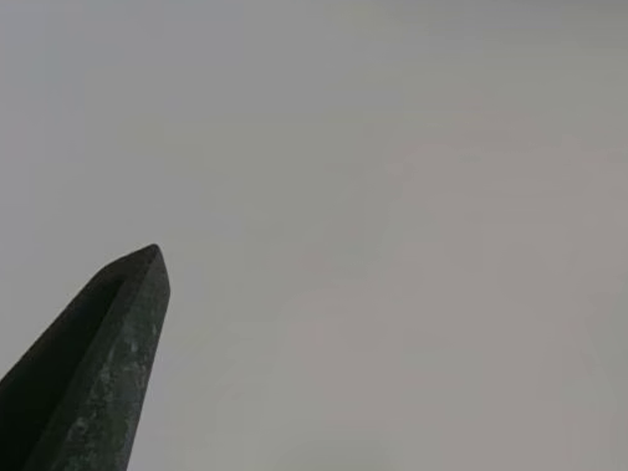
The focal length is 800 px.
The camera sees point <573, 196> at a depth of 0.33 metres.
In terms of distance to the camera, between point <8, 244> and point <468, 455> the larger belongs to point <8, 244>.
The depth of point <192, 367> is 0.29 metres.
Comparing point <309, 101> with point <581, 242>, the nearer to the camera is point <581, 242>.
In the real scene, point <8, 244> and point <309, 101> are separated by 0.15 metres, point to point.
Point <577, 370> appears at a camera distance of 0.28 metres.
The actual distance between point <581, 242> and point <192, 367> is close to 0.16 metres.
